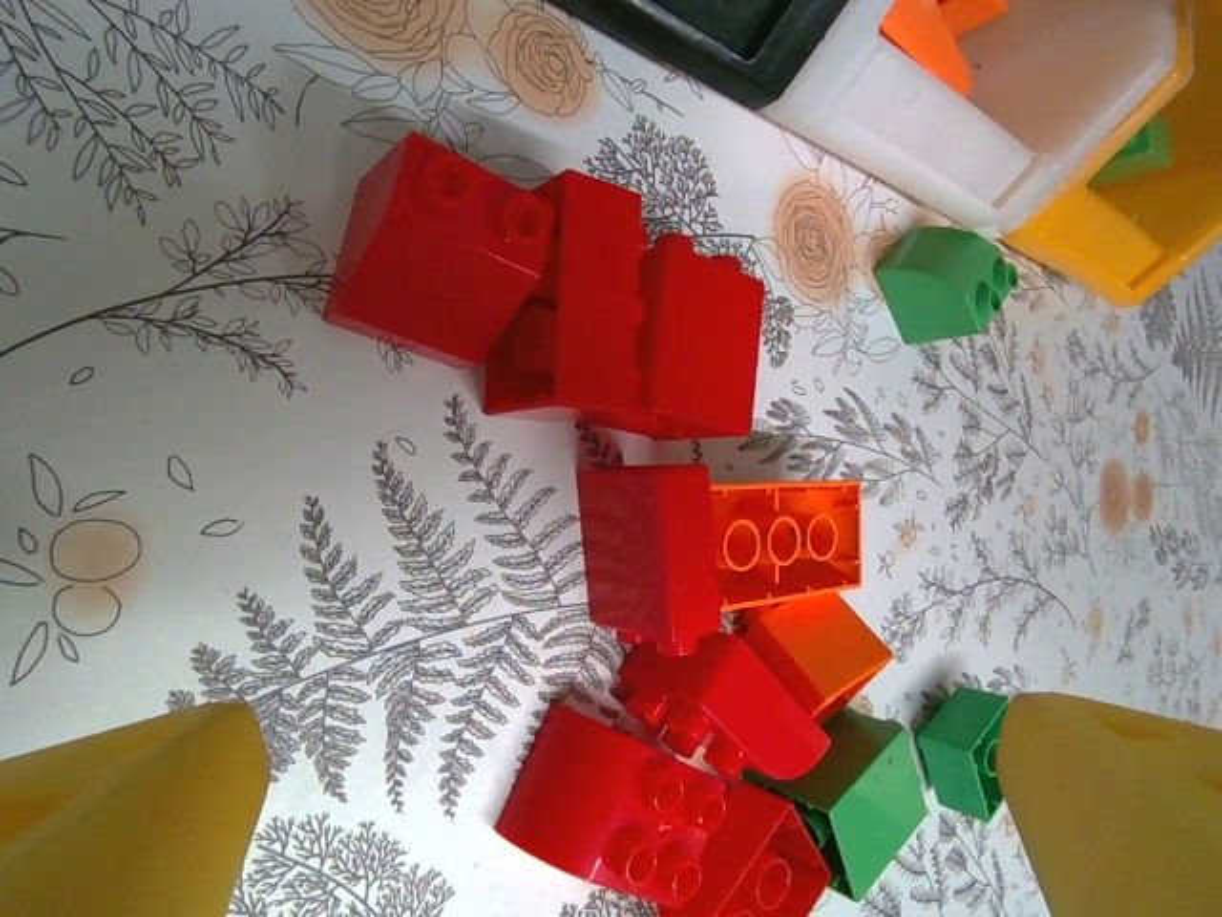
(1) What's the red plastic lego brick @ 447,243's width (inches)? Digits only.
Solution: 1.5
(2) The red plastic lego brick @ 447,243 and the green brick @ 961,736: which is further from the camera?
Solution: green brick
